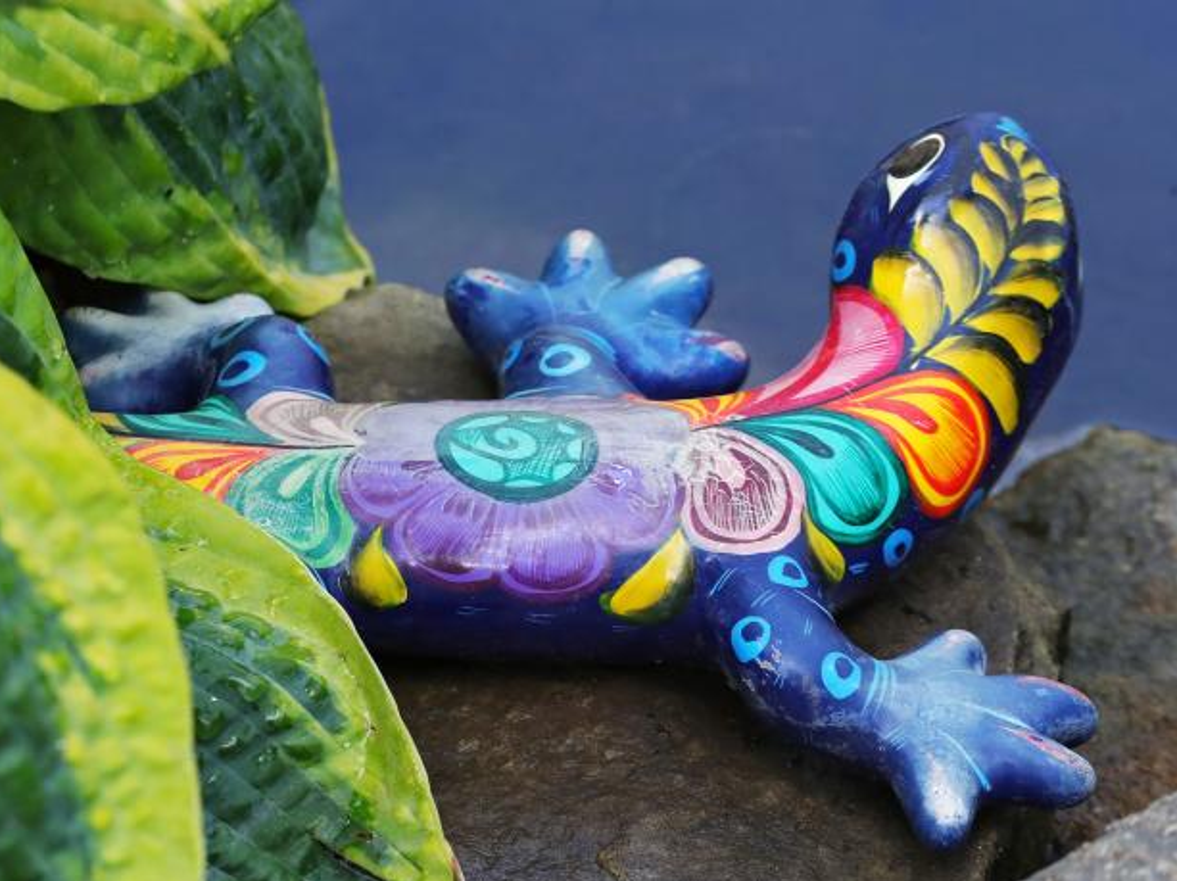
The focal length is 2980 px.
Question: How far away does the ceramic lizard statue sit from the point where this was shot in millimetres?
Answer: about 666 mm

